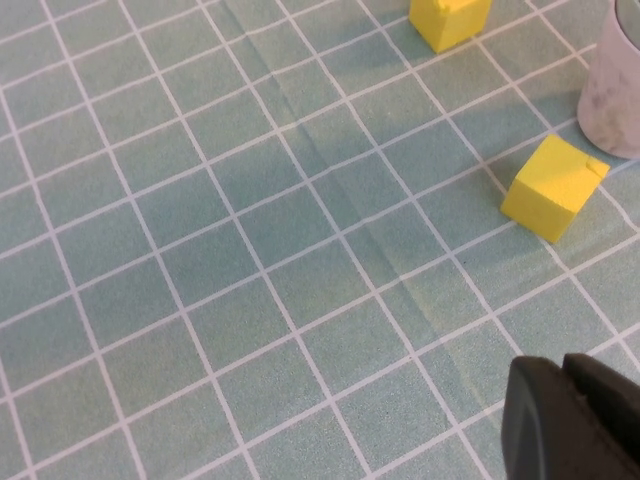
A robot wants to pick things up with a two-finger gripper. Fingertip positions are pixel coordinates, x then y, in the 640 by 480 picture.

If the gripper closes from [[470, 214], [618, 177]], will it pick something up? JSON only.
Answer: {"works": true}

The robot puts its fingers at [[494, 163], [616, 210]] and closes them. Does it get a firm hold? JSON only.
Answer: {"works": true}

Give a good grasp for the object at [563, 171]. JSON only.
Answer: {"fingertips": [[501, 171], [594, 228]]}

